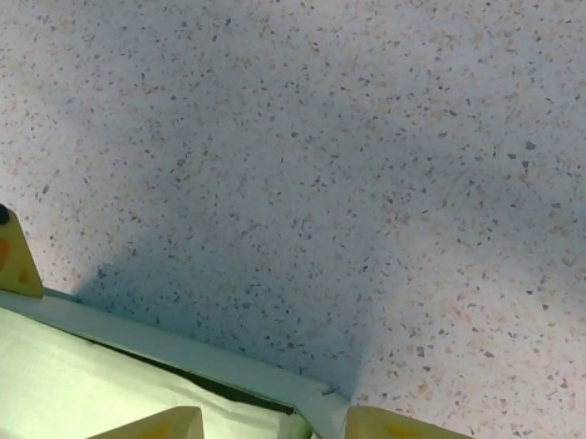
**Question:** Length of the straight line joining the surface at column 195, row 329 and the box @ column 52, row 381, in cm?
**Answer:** 11.0

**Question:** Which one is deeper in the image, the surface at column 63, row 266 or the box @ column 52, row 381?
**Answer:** surface at column 63, row 266

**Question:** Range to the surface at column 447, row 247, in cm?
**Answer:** 22.7

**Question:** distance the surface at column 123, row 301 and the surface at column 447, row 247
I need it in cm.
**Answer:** 16.4

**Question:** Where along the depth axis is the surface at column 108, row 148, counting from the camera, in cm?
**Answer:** 27.6

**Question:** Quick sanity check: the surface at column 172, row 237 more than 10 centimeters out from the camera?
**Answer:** yes

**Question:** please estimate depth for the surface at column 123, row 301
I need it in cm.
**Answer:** 25.3

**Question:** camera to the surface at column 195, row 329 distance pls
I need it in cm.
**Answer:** 24.1

